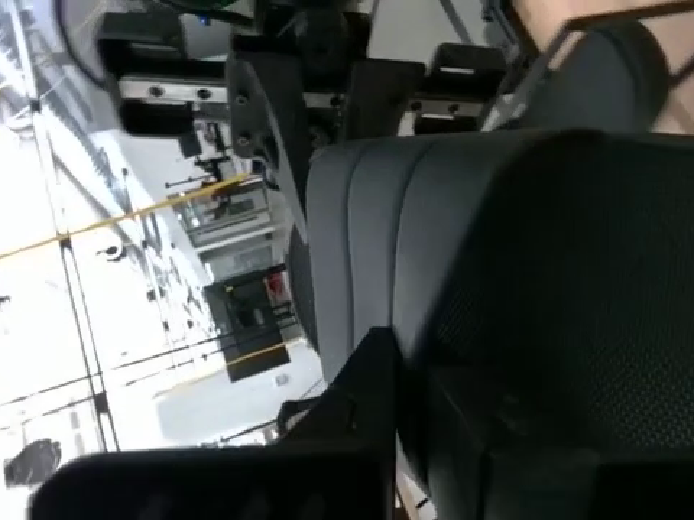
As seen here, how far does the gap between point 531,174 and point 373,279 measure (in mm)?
48

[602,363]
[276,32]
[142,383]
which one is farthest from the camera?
[142,383]

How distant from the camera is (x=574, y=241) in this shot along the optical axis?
0.096m

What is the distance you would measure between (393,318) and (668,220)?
6.2 centimetres

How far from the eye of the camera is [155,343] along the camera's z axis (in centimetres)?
334.1

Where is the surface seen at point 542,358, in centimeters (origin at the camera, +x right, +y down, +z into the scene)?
(3.9, 2.0, 9.1)

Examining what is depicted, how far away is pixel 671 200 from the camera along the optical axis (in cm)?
9.5

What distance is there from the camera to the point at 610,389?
8.9 centimetres

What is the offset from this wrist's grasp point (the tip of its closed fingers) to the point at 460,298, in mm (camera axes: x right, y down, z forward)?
(10, -12, -14)

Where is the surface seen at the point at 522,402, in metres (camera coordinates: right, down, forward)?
(0.026, 0.021, 0.068)

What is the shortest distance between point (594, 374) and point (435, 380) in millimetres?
35

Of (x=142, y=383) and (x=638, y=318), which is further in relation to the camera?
(x=142, y=383)

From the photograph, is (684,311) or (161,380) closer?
(684,311)

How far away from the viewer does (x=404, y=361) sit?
94 millimetres

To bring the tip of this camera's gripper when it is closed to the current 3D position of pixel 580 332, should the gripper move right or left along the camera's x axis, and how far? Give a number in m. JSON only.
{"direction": "right", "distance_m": 0.033}

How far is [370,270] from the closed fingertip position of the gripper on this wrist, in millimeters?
26

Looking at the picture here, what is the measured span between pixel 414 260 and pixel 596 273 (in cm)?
3.8

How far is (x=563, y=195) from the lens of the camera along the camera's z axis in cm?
9.7

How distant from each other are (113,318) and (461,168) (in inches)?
143.14

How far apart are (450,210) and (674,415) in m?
0.058

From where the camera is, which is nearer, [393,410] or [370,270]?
[393,410]

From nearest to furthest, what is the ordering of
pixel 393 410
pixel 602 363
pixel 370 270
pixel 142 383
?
1. pixel 393 410
2. pixel 602 363
3. pixel 370 270
4. pixel 142 383

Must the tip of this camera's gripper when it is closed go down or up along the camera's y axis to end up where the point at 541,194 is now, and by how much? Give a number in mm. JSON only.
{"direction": "up", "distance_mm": 34}

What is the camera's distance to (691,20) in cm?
27.3

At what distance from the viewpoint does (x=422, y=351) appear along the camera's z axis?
0.091 m

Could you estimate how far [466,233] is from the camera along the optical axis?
0.310 feet

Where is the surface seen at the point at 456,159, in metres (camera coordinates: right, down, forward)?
(0.025, -0.023, 0.108)
